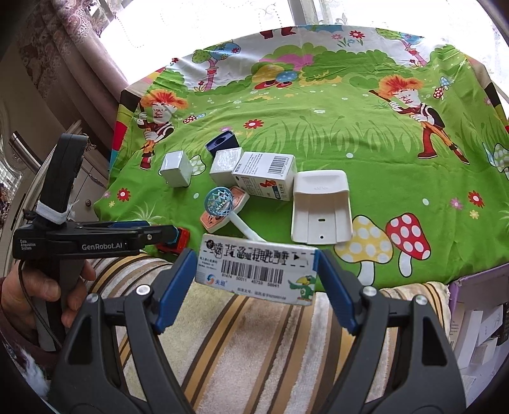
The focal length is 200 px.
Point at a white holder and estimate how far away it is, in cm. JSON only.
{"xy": [321, 206], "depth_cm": 20.8}
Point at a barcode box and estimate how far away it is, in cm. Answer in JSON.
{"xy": [256, 270], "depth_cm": 10.3}
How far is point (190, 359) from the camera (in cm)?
8.9
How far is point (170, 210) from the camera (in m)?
0.282
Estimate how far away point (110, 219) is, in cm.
29.1
